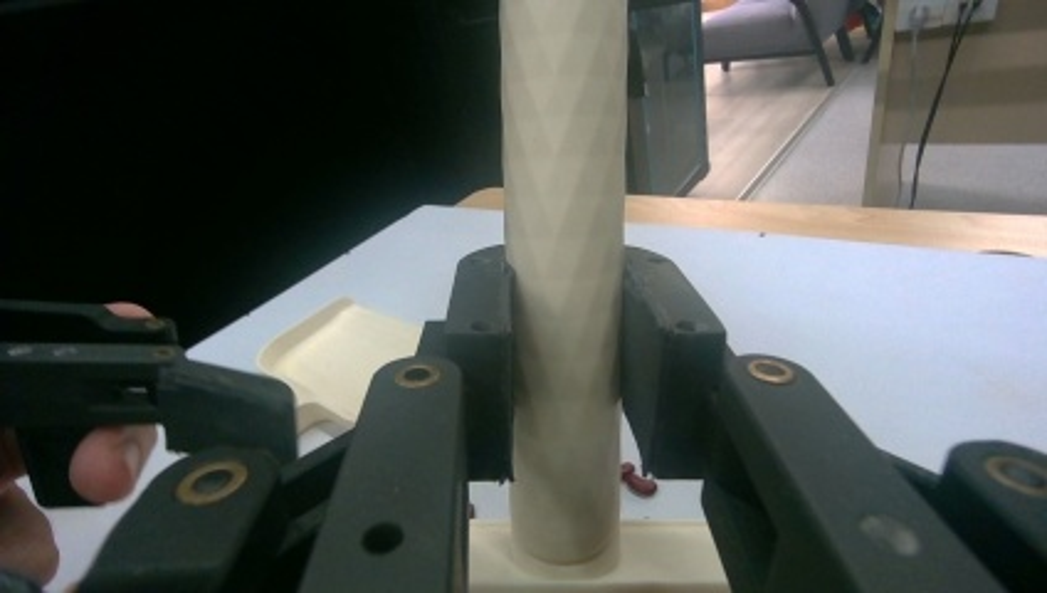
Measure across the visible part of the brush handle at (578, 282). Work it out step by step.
True span: about 1.8 cm
Endpoints: (517, 282), (621, 282)
Span in the image = 621 - 517 = 104 px
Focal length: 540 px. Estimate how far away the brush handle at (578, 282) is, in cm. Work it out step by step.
Distance from the camera = focal length * true span / span in the image = 540 * 1.8 / 104 = 9.3 cm
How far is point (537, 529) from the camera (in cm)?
9.2
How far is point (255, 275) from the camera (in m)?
1.043
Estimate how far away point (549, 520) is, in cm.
9.1
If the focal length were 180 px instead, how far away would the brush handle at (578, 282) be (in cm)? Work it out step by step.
Distance from the camera = focal length * true span / span in the image = 180 * 1.8 / 104 = 3.1 cm
